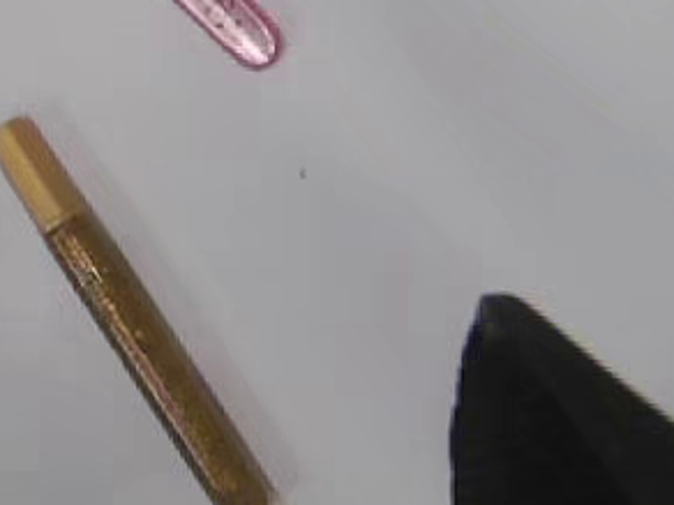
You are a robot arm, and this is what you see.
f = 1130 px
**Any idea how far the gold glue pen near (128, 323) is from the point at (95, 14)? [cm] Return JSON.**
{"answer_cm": 8.5}

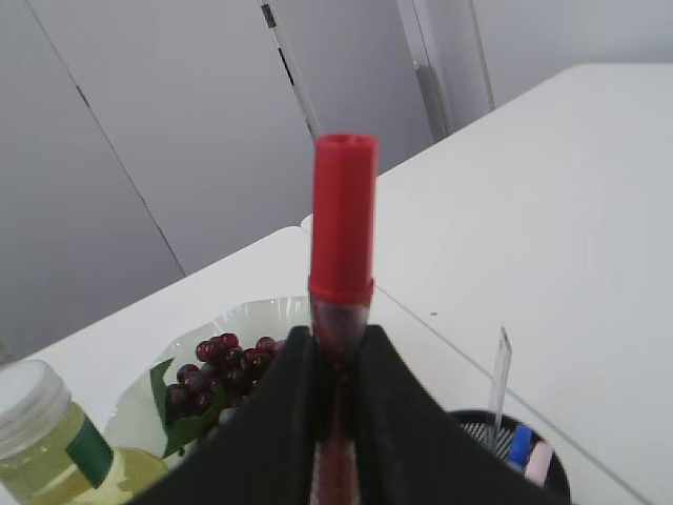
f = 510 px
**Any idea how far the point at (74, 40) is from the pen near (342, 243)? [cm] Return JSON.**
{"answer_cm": 114.9}

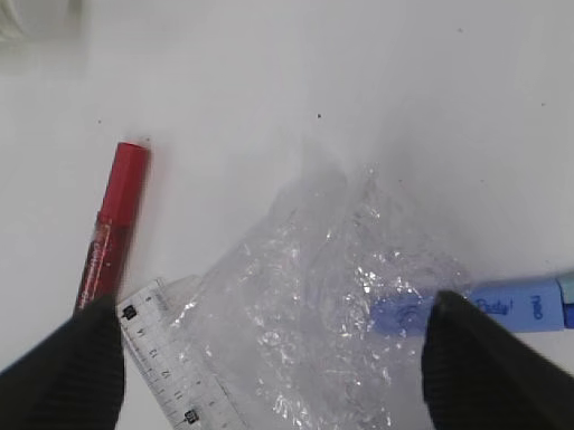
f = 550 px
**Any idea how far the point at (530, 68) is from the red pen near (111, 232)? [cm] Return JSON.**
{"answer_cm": 16.9}

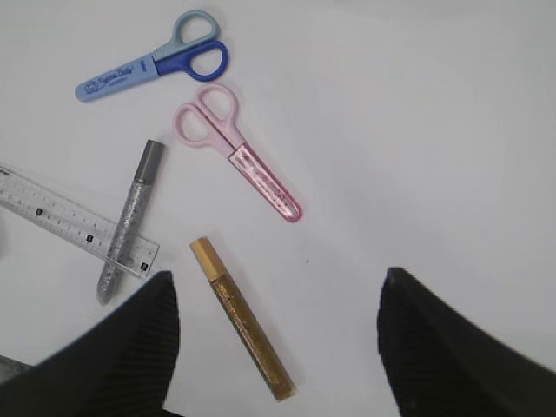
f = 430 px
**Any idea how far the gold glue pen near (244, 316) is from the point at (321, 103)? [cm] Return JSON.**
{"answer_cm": 16.4}

